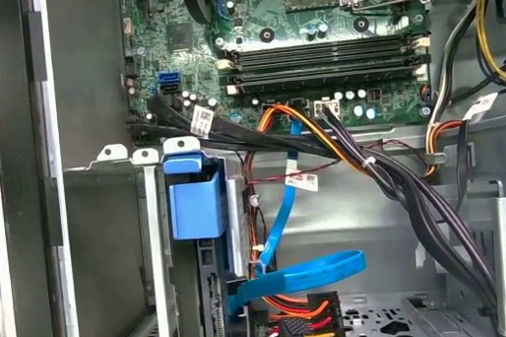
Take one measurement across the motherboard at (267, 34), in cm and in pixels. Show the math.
Real size ~ 24.2 cm
Endpoints: (123, 34), (427, 34)
Size in pixels = 427 - 123 = 304 px
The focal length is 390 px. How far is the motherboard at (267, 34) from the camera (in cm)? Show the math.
Distance = focal length * real size / size in pixels = 390 * 24.2 / 304 = 31.0 cm
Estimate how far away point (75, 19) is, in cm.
24.2
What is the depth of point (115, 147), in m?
0.188
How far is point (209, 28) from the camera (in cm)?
32.0
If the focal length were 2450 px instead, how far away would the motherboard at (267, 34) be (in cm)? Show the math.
Distance = focal length * real size / size in pixels = 2450 * 24.2 / 304 = 195.0 cm
